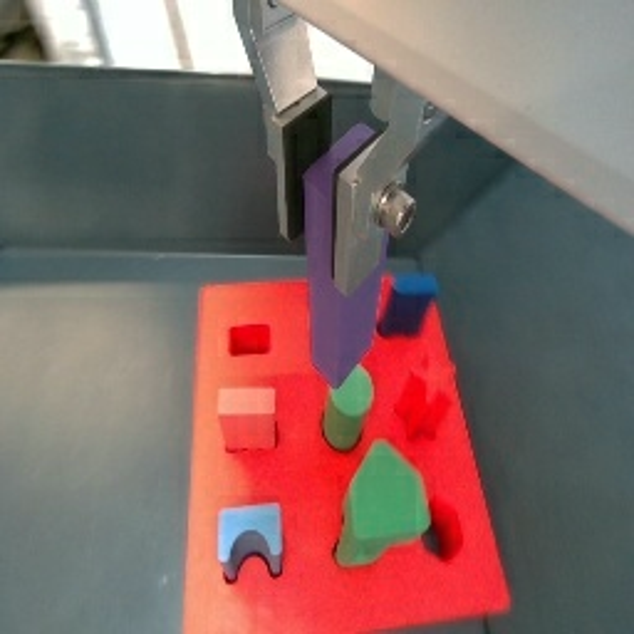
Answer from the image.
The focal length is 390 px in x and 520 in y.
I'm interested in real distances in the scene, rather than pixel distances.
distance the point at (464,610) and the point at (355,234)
about 241 millimetres
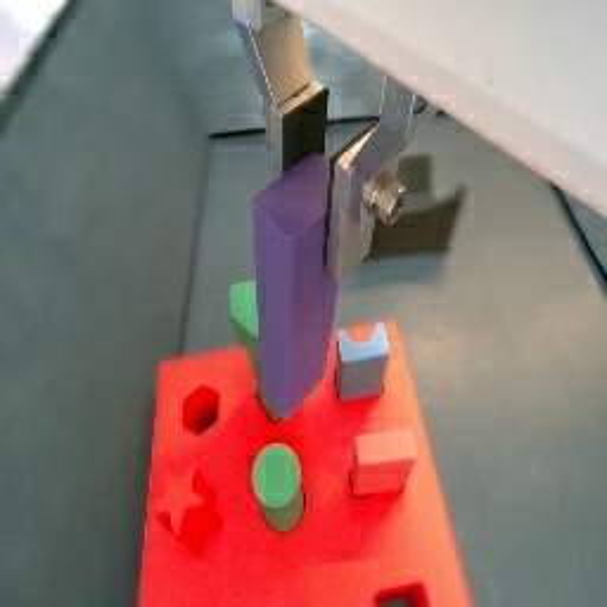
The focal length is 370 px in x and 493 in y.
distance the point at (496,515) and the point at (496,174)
about 365 millimetres
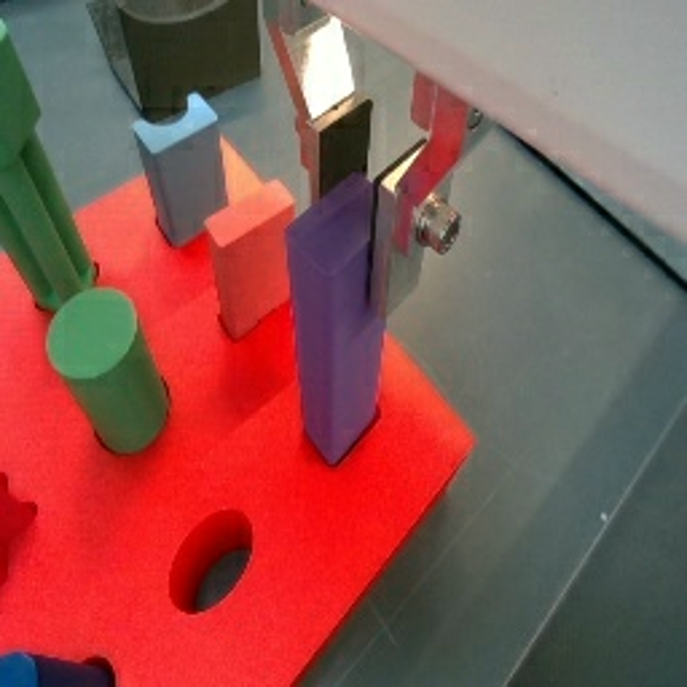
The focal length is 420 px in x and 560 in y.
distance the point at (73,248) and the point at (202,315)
about 68 millimetres
